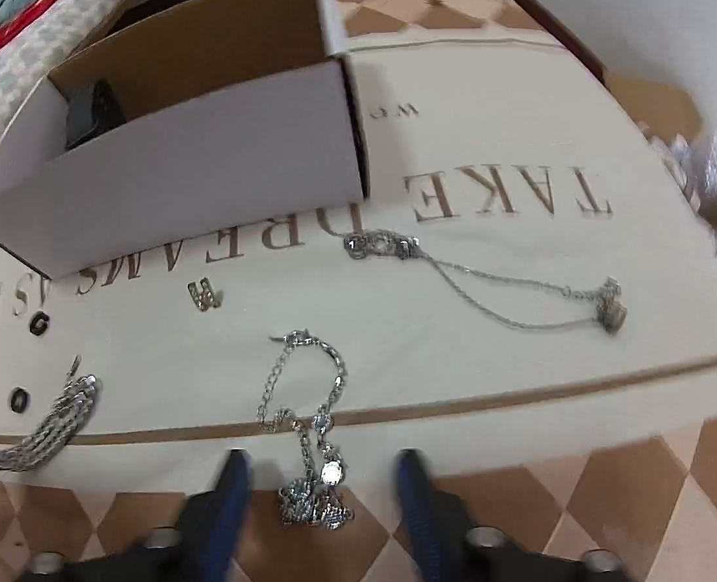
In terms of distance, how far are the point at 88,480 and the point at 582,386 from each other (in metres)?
0.199

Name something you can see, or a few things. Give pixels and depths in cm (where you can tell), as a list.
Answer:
- small gold earring (204, 294): 15.8 cm
- fine silver necklace (495, 294)

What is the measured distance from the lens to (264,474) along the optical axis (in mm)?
123

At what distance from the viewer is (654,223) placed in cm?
15.4

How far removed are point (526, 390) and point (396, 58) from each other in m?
0.205

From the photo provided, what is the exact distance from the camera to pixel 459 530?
72mm

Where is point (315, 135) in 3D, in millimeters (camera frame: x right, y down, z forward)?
(-14, -55, 133)

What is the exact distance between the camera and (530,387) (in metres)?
0.128

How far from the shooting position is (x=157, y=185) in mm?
139

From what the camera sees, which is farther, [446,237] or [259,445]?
[446,237]

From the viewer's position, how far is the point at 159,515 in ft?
0.389

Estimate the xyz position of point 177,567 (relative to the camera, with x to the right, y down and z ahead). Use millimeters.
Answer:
(-34, 52, 57)

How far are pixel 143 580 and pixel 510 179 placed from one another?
0.623 feet

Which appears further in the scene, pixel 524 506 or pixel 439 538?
pixel 524 506

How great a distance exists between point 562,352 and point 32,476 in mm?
237

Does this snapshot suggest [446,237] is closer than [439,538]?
No

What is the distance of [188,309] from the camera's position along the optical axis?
15.6cm

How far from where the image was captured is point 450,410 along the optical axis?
0.128m
